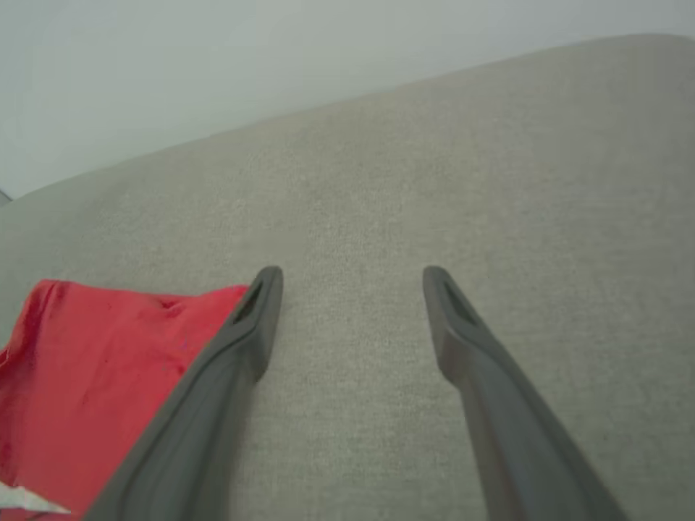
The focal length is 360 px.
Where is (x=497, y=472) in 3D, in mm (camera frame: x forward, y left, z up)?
(62, -27, -38)

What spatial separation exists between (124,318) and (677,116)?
45.3cm

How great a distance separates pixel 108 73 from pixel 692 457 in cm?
87.1

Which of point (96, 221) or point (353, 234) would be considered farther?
point (96, 221)

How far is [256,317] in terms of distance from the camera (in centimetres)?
8.6

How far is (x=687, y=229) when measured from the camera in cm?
20.5

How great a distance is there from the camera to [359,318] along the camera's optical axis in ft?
0.748

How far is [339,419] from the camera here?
0.199 m

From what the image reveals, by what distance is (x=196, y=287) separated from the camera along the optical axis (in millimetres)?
286

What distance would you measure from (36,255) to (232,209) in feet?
0.902

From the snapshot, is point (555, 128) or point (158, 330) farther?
point (555, 128)

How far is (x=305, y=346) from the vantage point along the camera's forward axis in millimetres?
228

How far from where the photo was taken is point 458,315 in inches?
3.56

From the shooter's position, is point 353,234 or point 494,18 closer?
point 353,234

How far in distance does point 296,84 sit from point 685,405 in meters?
0.640

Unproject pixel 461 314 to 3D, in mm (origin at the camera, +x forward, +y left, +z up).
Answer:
(91, -29, -14)

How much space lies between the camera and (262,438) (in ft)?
0.676

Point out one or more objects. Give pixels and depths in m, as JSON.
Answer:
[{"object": "garment", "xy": [74, 384], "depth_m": 0.239}]
